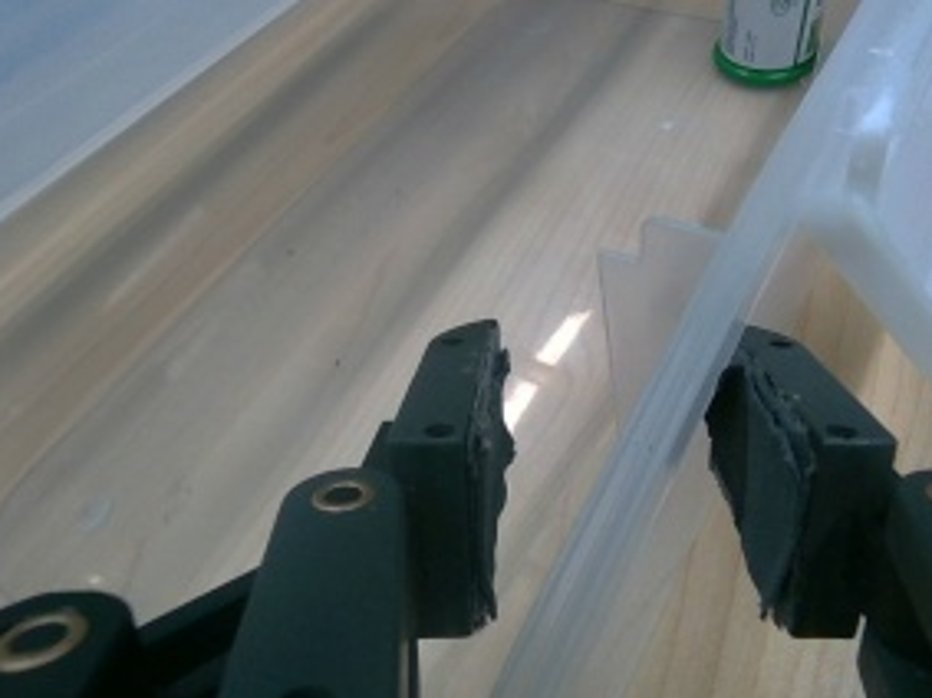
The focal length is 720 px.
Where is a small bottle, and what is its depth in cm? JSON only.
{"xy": [765, 47], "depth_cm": 25.5}
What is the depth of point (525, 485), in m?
0.186
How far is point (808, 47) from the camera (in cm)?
25.7
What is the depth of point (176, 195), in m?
0.268
